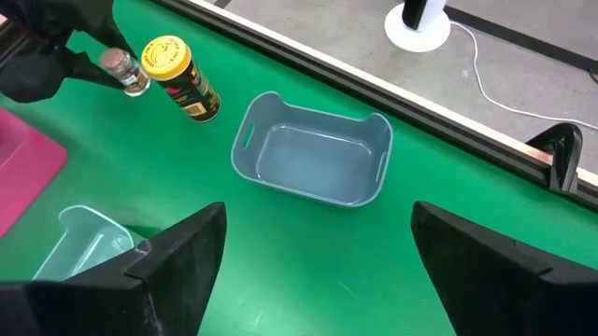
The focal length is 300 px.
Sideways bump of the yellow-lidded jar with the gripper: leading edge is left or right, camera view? left
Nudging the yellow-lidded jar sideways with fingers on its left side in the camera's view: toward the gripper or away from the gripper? toward the gripper
